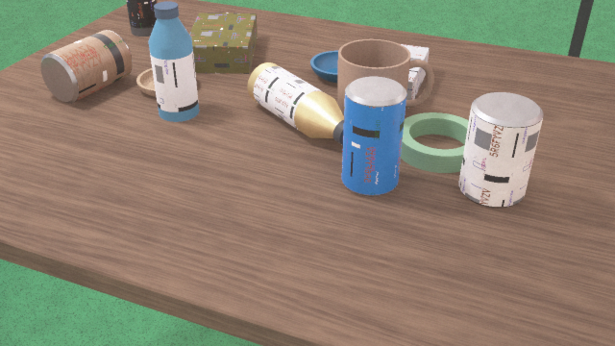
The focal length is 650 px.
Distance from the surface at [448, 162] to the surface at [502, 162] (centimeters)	9.5
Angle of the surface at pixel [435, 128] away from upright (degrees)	0
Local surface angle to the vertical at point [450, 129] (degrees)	0
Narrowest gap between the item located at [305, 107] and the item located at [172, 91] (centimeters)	6.9
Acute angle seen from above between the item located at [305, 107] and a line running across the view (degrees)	52
